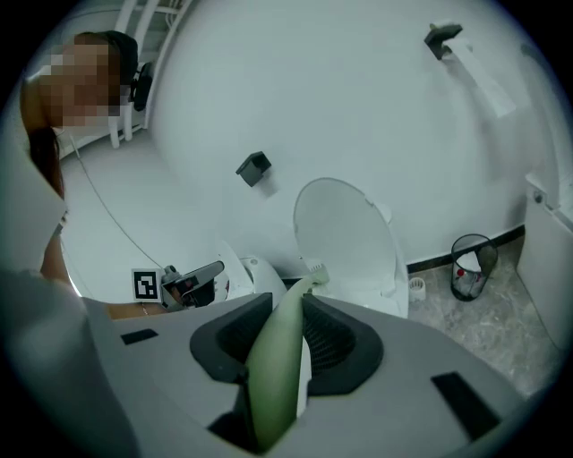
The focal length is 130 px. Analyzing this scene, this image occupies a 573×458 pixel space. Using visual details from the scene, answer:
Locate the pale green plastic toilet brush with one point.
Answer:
(275, 375)

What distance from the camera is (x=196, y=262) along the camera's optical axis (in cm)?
125.2

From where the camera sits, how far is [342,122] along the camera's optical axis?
46.6 cm

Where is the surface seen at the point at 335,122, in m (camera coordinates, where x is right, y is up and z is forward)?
(0.204, 0.458, 0.476)

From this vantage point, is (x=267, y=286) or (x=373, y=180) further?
(x=267, y=286)

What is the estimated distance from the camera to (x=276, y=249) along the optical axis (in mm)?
1146

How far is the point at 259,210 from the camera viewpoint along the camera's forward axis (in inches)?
38.48

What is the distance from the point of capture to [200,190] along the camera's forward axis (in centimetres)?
117.6

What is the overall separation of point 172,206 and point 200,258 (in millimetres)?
666

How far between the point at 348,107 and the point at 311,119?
17.1cm

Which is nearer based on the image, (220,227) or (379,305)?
(379,305)

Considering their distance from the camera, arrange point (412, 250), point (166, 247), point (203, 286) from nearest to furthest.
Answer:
point (203, 286)
point (412, 250)
point (166, 247)

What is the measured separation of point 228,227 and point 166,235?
2.197 feet

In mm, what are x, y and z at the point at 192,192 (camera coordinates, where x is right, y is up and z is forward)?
(-1026, 387, 1266)

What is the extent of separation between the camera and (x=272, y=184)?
80.4 cm

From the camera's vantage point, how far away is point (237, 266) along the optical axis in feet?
2.78

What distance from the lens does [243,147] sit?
730 mm

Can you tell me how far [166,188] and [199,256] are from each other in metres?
0.86
